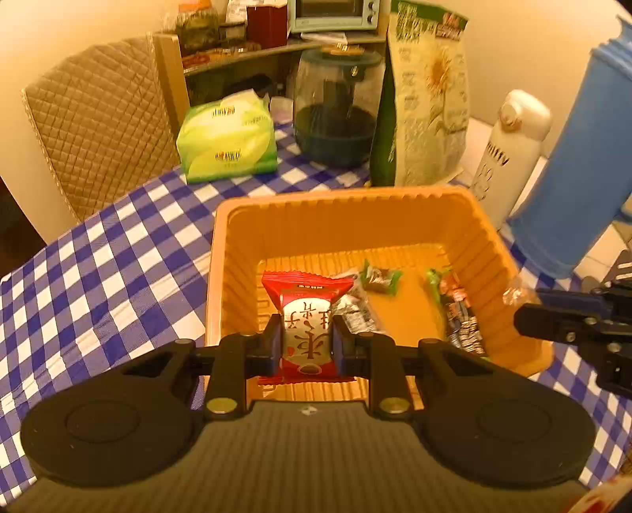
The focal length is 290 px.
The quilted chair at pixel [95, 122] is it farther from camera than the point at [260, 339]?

Yep.

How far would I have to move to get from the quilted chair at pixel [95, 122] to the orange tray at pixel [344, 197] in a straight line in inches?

31.9

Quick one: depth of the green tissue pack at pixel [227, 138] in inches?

13.7

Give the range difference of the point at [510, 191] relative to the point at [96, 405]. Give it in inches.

9.4

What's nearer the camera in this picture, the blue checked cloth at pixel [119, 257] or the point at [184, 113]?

blue checked cloth at pixel [119, 257]

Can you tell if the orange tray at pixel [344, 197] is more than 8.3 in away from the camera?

Yep.

